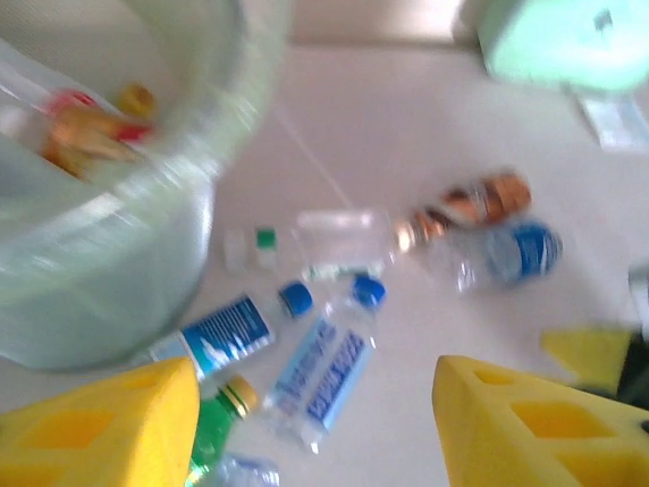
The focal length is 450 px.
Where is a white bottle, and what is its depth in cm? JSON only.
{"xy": [309, 395], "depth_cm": 35.0}
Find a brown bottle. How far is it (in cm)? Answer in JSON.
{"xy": [492, 198], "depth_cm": 48.1}
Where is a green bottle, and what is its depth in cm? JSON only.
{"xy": [235, 401], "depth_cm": 35.0}
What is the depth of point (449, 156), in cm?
58.0
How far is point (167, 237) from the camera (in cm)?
27.2
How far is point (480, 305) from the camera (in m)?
0.479
